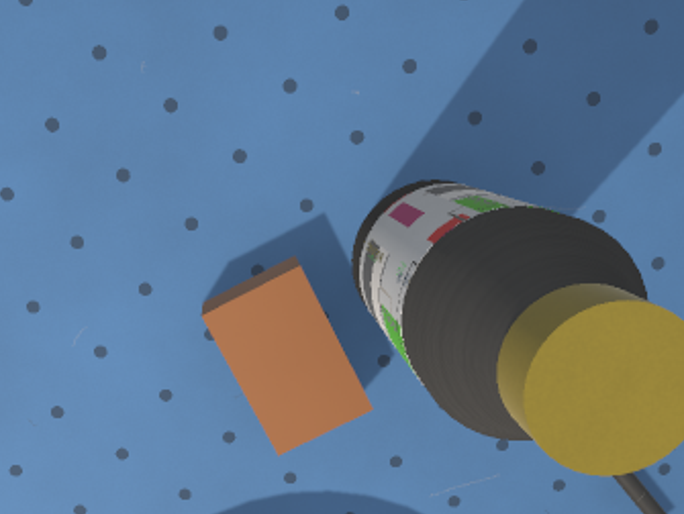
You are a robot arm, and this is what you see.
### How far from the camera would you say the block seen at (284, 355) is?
Depth: 23.0 cm.

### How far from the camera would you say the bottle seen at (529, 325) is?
Depth: 13.7 cm.

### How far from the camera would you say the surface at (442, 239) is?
Depth: 17.2 cm.

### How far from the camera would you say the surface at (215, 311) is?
Depth: 22.4 cm.

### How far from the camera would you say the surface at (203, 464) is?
Depth: 25.0 cm.

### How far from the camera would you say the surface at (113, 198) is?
Depth: 23.1 cm.

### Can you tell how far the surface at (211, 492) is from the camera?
25.2 cm.

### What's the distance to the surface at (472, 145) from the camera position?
That's 24.4 cm.

